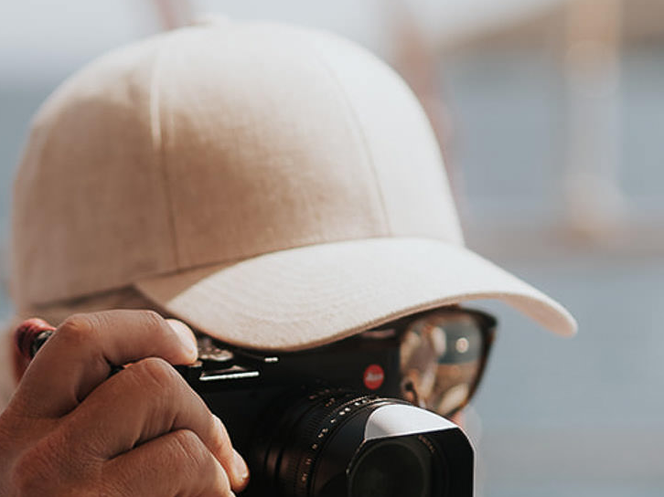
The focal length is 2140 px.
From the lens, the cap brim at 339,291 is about 82.1 centimetres away.
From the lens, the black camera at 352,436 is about 72.0 centimetres away.
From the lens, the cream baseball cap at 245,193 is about 84.1 centimetres away.
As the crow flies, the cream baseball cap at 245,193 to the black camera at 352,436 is 15.8 centimetres.
